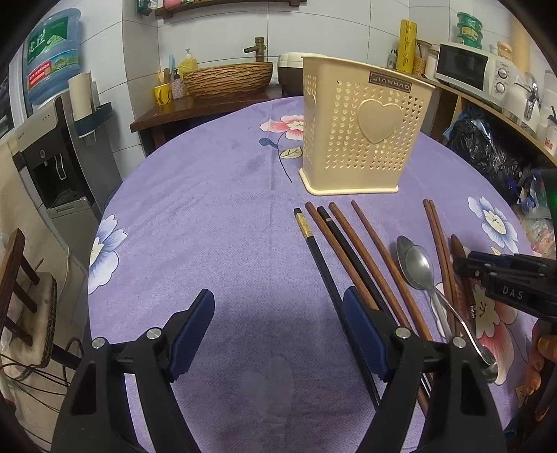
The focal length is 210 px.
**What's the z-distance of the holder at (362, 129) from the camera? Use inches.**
~7.3 in.

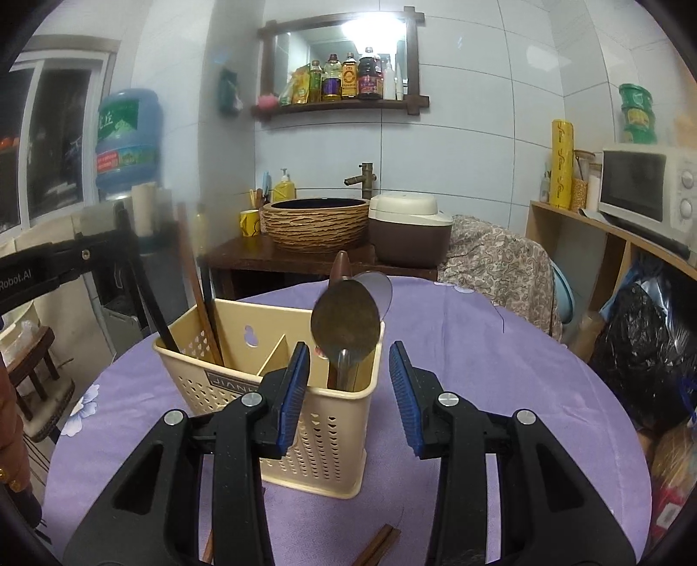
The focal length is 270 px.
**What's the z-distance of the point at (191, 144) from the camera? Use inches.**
~29.1 in.

